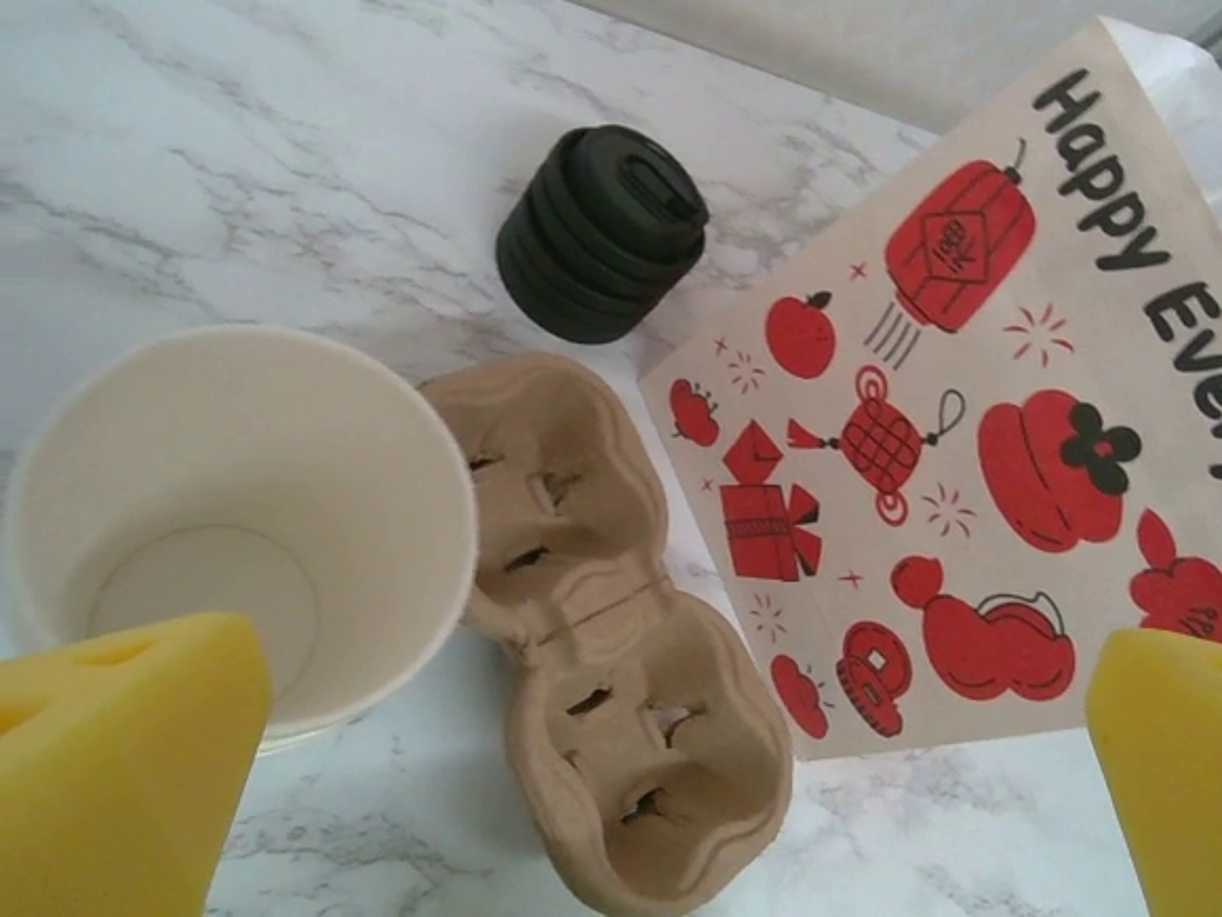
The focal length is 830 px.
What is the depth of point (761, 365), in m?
0.376
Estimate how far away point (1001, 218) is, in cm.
27.8
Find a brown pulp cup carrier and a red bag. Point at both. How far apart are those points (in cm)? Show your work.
Brown pulp cup carrier: pixel (647, 747), depth ≈ 34.2 cm
Red bag: pixel (961, 241), depth ≈ 29.0 cm
Offset across the image ≈ 22.9 cm
Depth offset = 34.2 − 29.0 = 5.2 cm
Straight-line distance = √(offset across the image² + depth offset²) = √(22.9² + 5.2²) = 23.5 cm
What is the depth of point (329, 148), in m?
0.400
